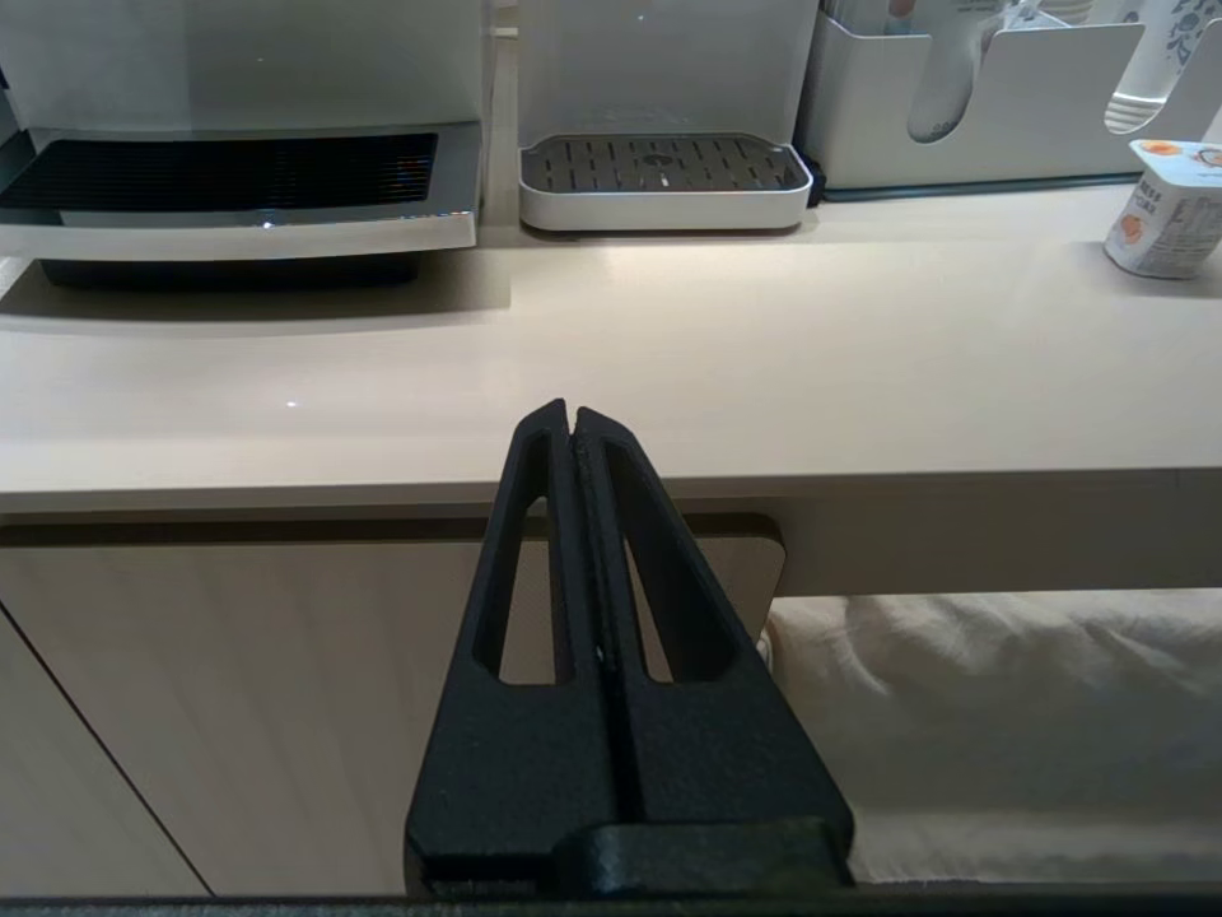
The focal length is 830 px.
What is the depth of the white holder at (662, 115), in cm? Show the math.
True span ≈ 18.9 cm
Opposite edges: (519, 115), (796, 115)
Span in the image = 796 - 519 = 277 px
Distance = focal length * true span / span in the image = 830 * 18.9 / 277 = 56.6 cm
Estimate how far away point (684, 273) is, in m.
0.504
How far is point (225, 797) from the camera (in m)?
0.586
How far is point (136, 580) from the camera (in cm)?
41.6
